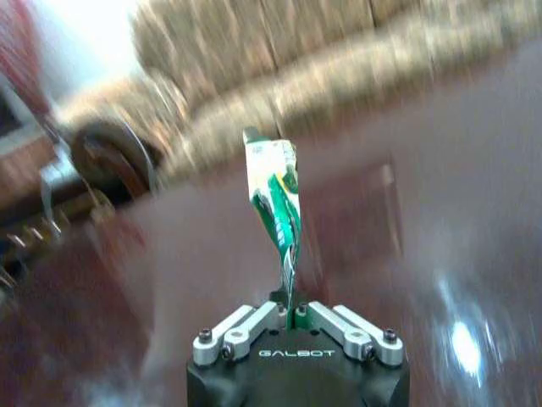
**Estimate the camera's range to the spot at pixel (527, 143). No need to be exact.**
15 in from the camera.

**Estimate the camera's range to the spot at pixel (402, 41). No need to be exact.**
46 in from the camera.

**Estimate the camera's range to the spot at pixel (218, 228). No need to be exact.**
20 in from the camera.

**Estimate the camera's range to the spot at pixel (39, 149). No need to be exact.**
57 in from the camera.

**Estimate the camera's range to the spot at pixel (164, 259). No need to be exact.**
19 in from the camera.

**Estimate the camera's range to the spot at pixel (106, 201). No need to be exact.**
51 in from the camera.

